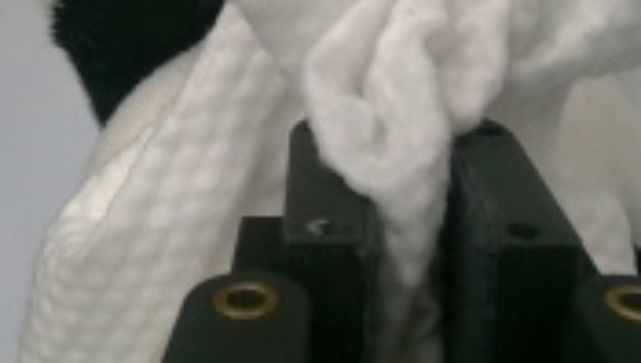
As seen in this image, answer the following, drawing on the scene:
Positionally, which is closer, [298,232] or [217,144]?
[298,232]

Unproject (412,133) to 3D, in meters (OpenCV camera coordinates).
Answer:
(0.010, -0.005, 0.088)

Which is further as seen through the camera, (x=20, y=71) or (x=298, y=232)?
(x=20, y=71)

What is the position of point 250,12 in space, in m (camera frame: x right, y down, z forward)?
(-0.008, -0.020, 0.093)

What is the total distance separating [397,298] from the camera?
9.1 cm

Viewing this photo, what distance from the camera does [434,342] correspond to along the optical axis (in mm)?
94

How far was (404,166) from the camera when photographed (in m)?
0.09

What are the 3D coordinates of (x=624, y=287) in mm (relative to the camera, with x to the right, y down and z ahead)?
(27, 9, 72)

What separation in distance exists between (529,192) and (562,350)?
0.02m

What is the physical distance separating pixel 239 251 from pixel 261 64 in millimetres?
26

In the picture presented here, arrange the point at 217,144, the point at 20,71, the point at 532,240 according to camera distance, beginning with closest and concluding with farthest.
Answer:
the point at 532,240, the point at 217,144, the point at 20,71

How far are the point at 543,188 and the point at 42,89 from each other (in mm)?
240

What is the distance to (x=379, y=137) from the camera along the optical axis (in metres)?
0.09

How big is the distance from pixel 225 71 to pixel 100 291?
0.104ft

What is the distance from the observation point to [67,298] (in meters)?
0.10

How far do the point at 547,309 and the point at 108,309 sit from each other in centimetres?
5.5

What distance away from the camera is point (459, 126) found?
9.3 cm

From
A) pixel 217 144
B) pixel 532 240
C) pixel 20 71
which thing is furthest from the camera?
pixel 20 71

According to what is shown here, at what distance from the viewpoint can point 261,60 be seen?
99 millimetres

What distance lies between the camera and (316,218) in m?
0.08

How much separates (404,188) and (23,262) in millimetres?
202

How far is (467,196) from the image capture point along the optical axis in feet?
0.27
